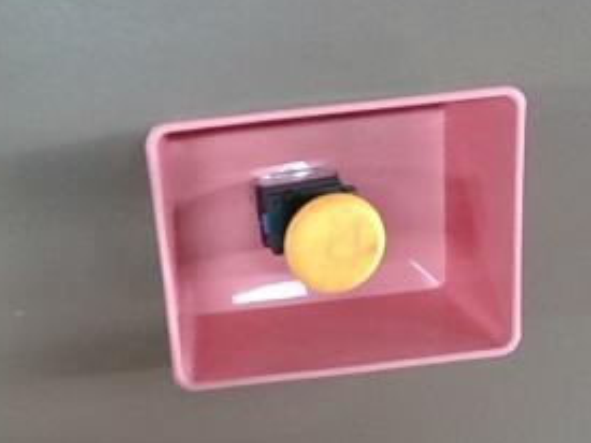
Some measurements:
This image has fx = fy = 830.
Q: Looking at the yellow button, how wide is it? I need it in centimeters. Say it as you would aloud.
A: four centimetres
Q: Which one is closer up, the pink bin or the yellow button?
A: the yellow button
